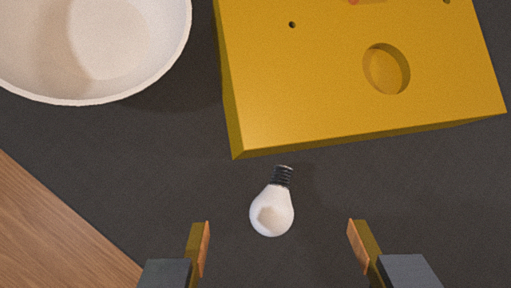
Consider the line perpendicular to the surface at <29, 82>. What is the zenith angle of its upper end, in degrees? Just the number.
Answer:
58
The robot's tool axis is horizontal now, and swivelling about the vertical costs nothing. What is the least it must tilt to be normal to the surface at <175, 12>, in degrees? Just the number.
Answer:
32
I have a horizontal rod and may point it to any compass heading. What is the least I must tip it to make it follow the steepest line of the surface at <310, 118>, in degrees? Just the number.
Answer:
0
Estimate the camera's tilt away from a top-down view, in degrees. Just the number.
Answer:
17
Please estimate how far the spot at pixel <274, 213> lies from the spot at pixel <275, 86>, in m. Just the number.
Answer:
0.07
